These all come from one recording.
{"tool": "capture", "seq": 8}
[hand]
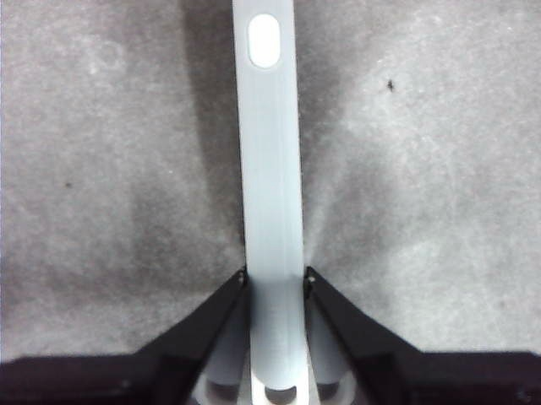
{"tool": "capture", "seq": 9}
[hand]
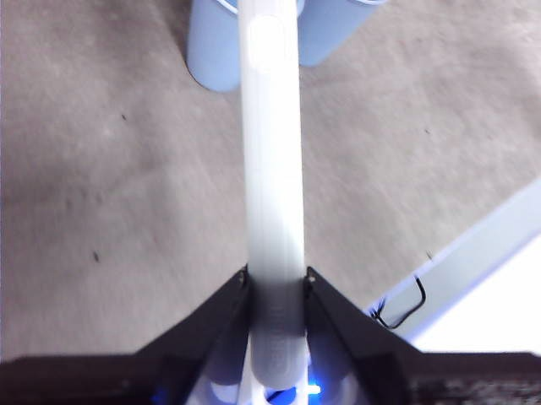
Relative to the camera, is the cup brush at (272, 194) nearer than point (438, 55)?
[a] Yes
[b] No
[a]
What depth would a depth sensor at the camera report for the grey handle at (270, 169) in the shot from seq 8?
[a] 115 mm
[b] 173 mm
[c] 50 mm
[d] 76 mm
[a]
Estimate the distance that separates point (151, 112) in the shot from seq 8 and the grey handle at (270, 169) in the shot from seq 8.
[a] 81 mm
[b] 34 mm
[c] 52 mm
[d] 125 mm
[c]
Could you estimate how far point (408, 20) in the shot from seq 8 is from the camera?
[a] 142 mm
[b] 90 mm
[a]
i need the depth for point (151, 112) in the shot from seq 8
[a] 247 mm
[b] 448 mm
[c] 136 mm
[c]
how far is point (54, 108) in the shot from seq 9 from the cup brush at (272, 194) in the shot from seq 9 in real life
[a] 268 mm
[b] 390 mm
[a]
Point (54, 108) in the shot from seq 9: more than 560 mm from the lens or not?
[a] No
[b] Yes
[a]
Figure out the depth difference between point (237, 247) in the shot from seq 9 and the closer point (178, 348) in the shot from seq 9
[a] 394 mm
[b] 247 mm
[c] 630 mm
[b]
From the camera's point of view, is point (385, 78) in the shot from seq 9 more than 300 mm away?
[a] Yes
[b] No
[a]
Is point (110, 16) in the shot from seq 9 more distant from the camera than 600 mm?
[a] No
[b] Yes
[a]
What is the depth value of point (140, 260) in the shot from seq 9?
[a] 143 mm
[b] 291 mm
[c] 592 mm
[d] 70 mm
[b]
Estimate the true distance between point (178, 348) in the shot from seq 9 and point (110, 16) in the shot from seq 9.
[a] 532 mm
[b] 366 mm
[b]
